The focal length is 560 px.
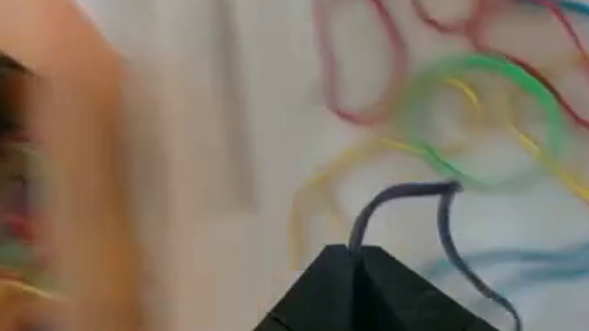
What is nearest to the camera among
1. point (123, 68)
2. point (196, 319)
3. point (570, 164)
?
point (570, 164)

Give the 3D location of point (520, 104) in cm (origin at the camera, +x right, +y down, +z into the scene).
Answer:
(9.2, -2.5, 22.5)

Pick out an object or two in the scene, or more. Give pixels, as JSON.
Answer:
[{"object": "dark grey rubber band", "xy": [437, 228]}]

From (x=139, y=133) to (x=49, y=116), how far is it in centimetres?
6.4

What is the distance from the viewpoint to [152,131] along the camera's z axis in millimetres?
266

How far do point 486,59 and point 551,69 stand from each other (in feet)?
0.086

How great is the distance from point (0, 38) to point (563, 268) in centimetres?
26.9

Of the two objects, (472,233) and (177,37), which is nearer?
(472,233)

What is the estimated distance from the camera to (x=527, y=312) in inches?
7.97

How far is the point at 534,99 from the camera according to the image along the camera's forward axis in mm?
224

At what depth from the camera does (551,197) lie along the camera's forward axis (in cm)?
21.2

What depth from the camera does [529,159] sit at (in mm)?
218

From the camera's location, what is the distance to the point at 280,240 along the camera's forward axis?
235mm

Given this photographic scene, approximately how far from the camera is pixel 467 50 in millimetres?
237

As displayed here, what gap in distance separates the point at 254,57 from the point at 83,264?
0.393 ft

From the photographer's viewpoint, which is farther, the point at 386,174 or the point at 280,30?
the point at 280,30

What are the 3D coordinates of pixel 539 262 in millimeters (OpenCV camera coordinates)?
(92, 36, 206)

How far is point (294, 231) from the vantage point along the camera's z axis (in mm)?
234
